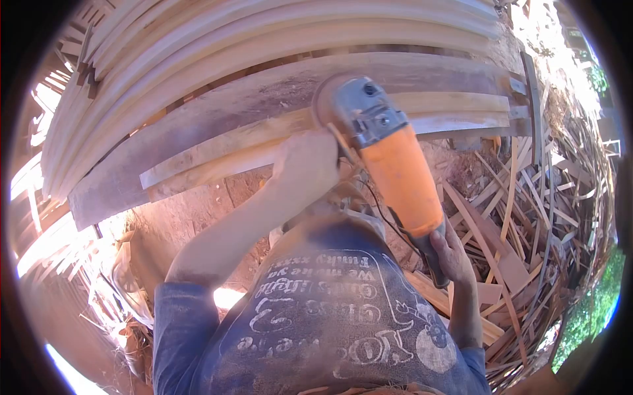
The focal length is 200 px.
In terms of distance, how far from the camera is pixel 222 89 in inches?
14.57

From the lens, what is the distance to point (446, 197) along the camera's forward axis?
1343 millimetres

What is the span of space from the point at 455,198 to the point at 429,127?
121.5cm

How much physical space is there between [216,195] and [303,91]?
116.0cm

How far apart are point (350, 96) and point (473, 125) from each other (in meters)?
0.359

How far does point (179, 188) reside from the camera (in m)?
0.399

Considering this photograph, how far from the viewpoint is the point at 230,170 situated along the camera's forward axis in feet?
1.260

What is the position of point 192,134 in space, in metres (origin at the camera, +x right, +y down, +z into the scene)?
(-0.312, -0.167, 0.393)

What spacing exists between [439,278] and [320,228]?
262 mm

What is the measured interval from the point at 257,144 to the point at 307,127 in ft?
0.338

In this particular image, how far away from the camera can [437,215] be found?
27.9 centimetres

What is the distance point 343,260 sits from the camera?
27.4 cm

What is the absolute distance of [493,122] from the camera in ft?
1.188

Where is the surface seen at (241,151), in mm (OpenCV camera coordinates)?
(-161, -103, 373)

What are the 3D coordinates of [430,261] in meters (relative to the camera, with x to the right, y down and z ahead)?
(0.190, 0.102, 0.310)

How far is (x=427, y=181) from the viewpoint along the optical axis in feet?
0.868

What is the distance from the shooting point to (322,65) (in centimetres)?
36.8
